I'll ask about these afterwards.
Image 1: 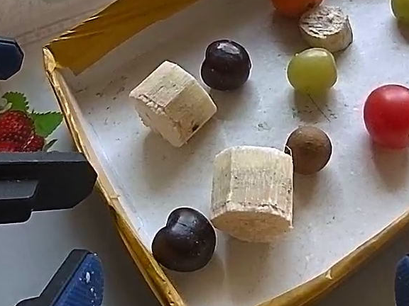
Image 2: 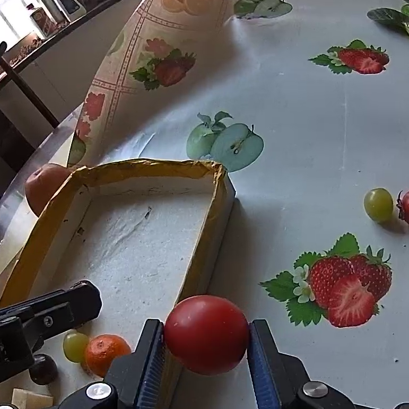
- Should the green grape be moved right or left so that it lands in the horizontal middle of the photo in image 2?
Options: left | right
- left
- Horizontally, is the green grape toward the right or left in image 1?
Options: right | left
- right
